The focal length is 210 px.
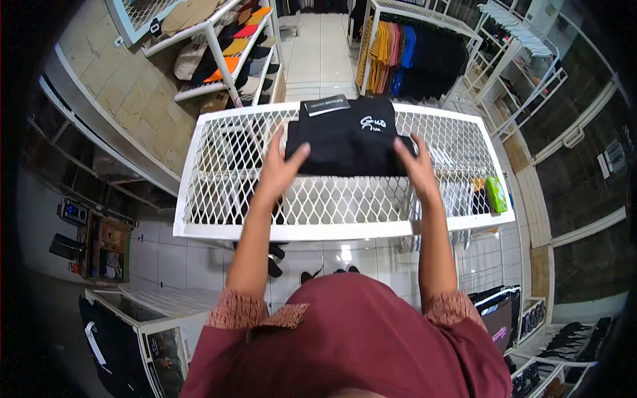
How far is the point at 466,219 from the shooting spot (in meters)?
0.443

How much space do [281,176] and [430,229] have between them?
30.5cm

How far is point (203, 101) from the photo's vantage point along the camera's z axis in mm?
737

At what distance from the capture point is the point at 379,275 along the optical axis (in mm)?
1416

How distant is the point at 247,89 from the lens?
2.944ft

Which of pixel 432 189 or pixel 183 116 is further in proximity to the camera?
pixel 183 116

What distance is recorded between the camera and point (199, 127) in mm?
519

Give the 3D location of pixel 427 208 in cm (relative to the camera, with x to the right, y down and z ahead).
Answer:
(19.1, 2.0, 36.9)

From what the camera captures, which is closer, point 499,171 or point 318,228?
point 499,171

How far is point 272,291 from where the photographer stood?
132.5 centimetres

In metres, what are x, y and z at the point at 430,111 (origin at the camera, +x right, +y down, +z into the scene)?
(0.321, -0.278, 0.557)

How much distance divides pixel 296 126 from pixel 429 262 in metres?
0.452

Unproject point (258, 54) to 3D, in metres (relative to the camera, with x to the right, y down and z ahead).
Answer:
(-0.473, -0.942, 1.039)

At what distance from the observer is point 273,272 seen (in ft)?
2.938

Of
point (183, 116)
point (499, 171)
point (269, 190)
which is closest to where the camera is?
point (269, 190)

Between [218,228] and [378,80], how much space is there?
1.816m

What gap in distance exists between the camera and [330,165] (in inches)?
17.24

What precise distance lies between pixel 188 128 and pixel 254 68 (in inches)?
22.18

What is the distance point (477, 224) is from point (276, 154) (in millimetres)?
524

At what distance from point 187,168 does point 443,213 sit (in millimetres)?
650

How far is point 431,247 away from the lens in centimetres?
36.9

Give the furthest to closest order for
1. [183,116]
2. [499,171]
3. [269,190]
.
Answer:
[183,116] → [499,171] → [269,190]
